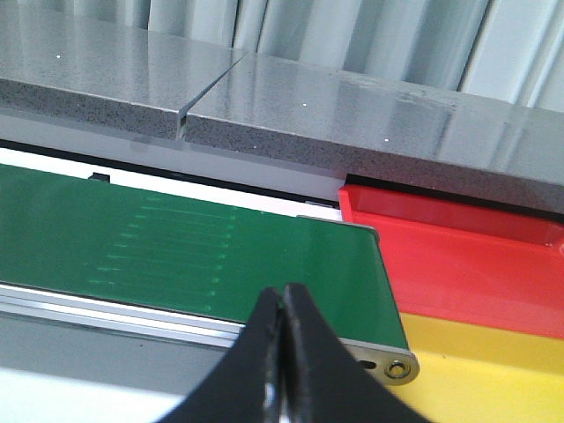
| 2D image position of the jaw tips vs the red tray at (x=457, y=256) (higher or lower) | lower |
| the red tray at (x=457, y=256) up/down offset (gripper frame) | 167 millimeters down |
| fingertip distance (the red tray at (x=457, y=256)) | 443 millimeters |
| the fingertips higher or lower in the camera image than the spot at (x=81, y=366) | higher |
